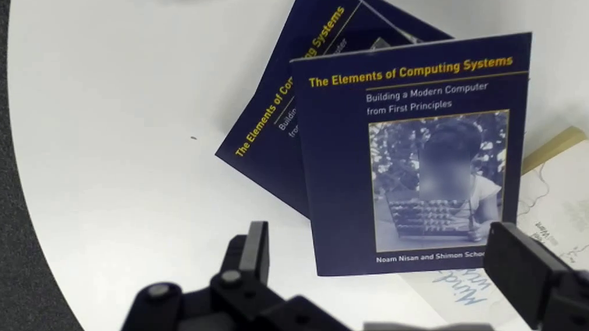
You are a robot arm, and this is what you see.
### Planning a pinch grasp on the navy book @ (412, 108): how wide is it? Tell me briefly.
Close to 7.8 inches.

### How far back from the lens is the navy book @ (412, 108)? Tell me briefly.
It's roughly 14.0 inches from the lens.

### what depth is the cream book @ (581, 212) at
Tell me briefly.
It's 16.1 inches away.

